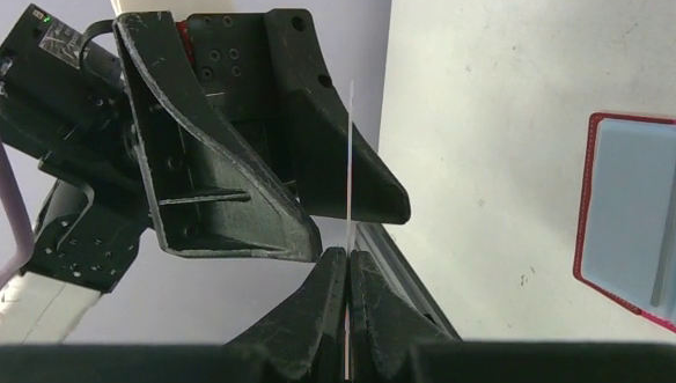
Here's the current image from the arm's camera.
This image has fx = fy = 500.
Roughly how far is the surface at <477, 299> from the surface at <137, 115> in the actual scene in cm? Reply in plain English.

Approximately 33.8 centimeters.

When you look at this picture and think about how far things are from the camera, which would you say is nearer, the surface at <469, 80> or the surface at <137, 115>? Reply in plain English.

Closer: the surface at <137, 115>

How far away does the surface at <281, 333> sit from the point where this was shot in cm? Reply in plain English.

Roughly 8.2 centimeters.

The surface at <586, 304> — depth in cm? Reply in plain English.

I'd estimate 30.8 centimeters.

